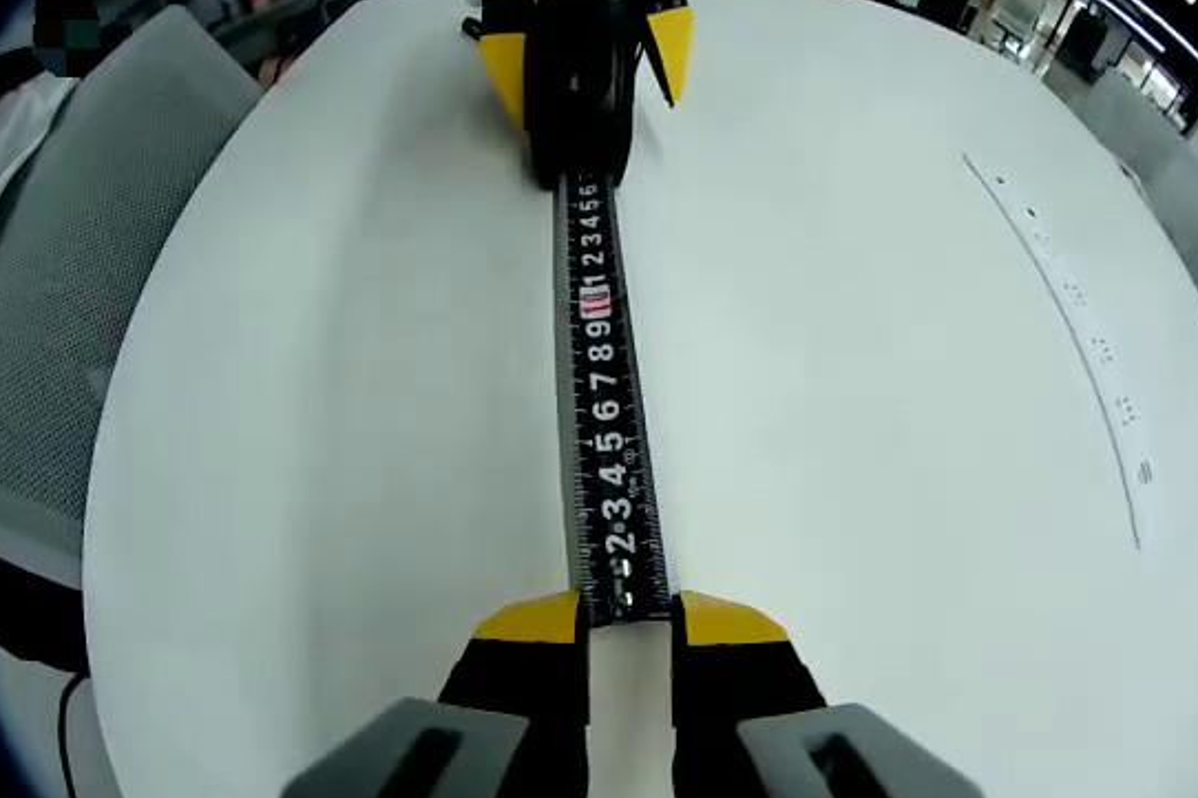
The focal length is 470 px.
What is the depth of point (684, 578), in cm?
13.2
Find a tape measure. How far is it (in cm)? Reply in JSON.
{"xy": [611, 460], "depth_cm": 13.4}
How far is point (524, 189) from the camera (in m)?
0.201
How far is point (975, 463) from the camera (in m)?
0.154
